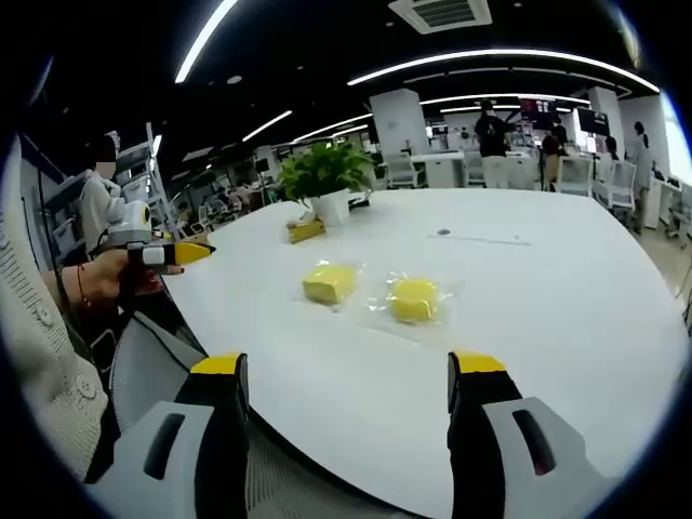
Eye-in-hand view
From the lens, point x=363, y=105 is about 504 centimeters away.
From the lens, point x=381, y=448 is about 17 centimeters away.
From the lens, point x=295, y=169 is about 79 centimeters away.
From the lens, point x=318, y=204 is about 84 centimeters away.
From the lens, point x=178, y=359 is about 27 centimeters away.
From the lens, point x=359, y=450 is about 17 centimeters away.
